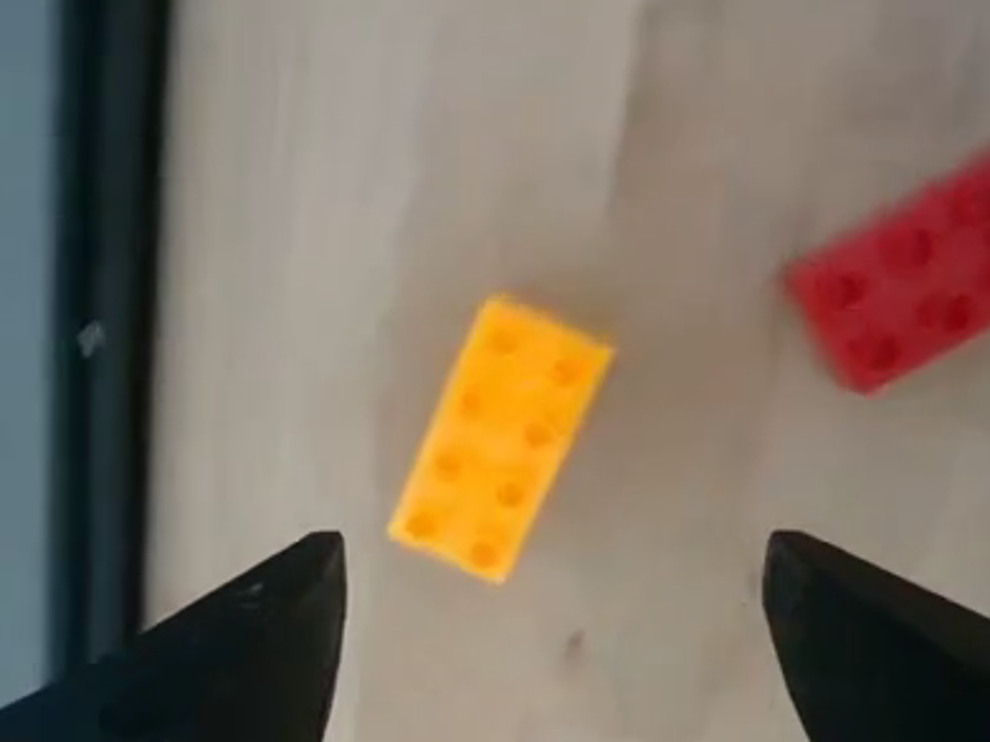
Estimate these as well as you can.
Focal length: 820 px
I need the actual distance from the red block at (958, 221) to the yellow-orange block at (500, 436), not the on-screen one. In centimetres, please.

about 10.6 centimetres

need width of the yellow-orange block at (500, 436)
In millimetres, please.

about 32 millimetres

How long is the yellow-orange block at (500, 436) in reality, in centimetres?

about 6.3 centimetres

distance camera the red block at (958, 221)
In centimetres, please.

about 16.8 centimetres

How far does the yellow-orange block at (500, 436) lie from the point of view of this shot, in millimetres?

about 190 millimetres

